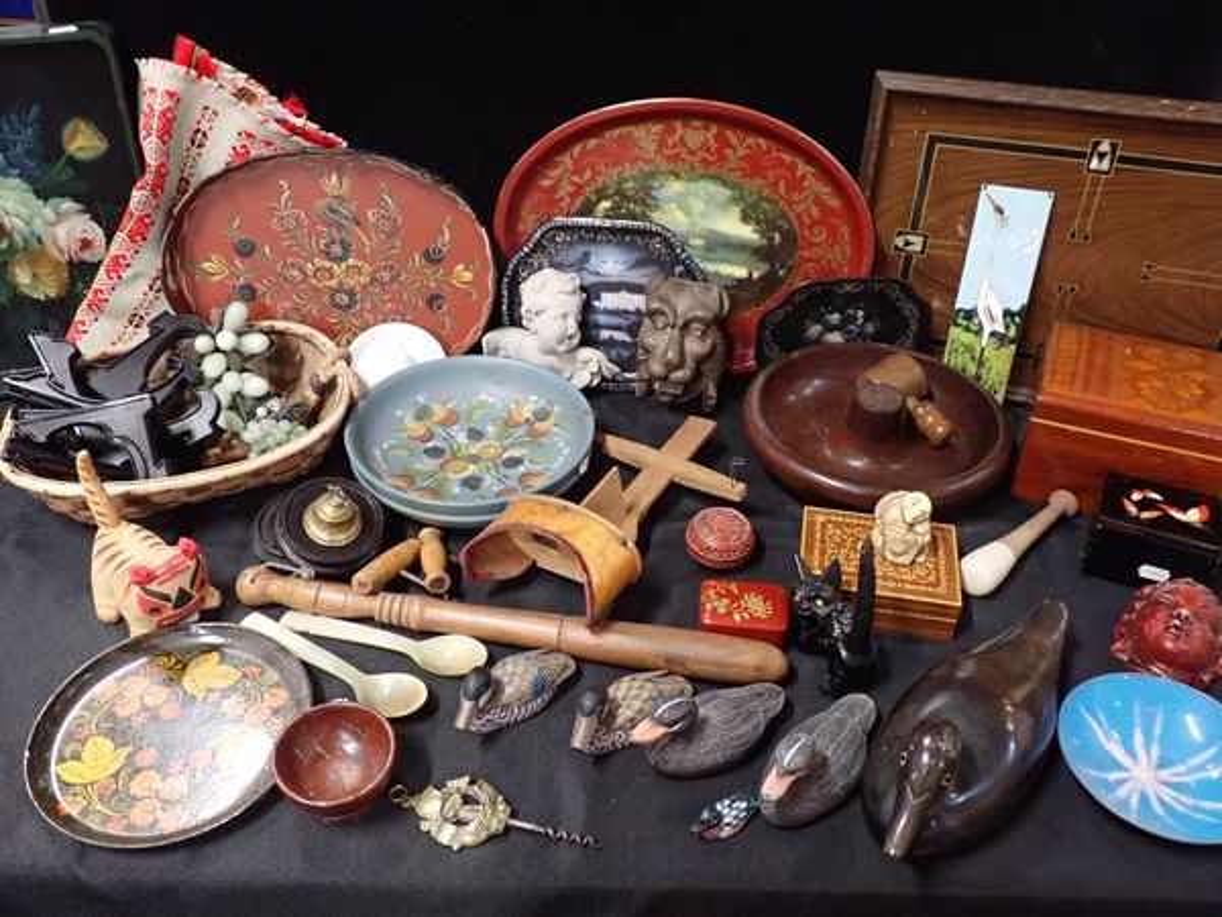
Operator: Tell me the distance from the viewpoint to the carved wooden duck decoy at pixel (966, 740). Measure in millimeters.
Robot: About 1147 mm.
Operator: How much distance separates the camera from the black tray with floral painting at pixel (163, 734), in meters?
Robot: Roughly 1.224 m.
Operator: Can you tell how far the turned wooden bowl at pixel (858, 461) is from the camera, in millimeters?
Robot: That's 1385 mm.
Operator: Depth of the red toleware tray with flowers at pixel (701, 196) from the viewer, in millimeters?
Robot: Roughly 1461 mm from the viewpoint.
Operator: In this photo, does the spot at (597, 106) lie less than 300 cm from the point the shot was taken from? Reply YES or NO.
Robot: YES
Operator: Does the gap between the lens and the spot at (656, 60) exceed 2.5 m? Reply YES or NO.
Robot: NO
